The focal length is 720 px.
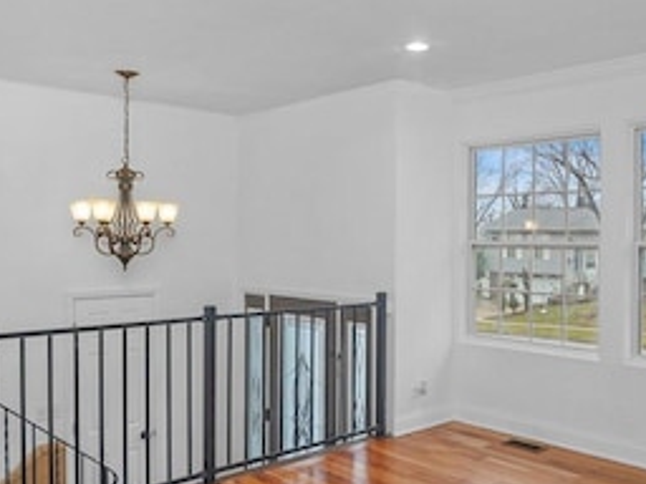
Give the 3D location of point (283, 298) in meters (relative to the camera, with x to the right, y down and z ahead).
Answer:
(-0.28, 0.47, 6.15)

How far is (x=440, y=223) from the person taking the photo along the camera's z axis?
209 inches

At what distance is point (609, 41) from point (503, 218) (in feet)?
5.44

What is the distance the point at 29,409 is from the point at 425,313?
2931mm

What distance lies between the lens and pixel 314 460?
14.9 feet

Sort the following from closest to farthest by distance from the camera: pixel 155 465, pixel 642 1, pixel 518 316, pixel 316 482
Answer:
1. pixel 642 1
2. pixel 316 482
3. pixel 518 316
4. pixel 155 465

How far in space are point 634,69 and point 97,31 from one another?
310cm

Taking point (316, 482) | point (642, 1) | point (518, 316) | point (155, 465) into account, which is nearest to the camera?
point (642, 1)

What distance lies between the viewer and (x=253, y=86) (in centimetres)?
539

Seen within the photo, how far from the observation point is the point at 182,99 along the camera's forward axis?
598 cm

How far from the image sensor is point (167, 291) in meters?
6.32

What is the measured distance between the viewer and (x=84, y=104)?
5.89 m

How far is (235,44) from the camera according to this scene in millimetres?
4215

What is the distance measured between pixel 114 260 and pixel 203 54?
224 cm

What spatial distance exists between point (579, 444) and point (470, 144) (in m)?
2.27

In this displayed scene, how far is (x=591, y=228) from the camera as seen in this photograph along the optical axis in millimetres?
4584

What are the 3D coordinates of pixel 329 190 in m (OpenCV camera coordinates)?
(0.08, -0.40, 5.63)

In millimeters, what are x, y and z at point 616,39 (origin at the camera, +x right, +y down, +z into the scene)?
(1647, -1134, 3804)

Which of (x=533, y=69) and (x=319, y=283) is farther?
(x=319, y=283)

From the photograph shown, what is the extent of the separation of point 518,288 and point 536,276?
0.61 ft

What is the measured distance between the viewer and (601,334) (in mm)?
4414

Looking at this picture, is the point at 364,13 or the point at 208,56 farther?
the point at 208,56

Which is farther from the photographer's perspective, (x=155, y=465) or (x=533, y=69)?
(x=155, y=465)
